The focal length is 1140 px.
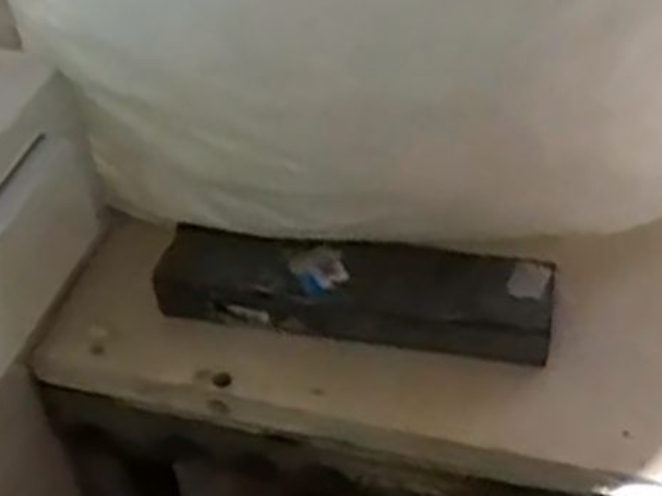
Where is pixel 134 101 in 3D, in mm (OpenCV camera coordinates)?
(-90, -68, 527)

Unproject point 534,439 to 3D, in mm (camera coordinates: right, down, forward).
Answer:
(94, 89, 529)

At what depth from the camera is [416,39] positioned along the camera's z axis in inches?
16.65

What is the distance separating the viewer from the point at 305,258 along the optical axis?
22.78 inches

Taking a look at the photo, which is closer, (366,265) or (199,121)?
(199,121)

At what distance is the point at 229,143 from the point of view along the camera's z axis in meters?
0.51

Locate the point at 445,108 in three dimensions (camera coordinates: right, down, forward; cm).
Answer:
(4.6, -5.6, 45.1)

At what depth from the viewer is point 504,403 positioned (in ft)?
1.78

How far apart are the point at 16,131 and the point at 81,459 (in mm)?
195

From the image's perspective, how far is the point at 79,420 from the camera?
61.2 cm

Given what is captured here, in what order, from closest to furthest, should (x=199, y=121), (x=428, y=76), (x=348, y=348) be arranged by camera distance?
(x=428, y=76) < (x=199, y=121) < (x=348, y=348)

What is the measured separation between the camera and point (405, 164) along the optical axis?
49.1 centimetres

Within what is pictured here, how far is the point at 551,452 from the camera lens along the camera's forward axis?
525 mm

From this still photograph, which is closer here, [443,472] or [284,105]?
[284,105]

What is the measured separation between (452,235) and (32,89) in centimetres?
21.5

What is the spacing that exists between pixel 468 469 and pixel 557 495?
43 mm

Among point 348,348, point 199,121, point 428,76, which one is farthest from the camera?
point 348,348

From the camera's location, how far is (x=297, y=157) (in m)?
0.50

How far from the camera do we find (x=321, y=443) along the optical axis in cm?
55.6

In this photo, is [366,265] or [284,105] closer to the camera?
[284,105]

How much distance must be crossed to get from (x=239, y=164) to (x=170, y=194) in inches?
2.96

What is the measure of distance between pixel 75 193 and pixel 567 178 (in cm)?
25.1

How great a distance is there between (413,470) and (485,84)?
20.9 centimetres
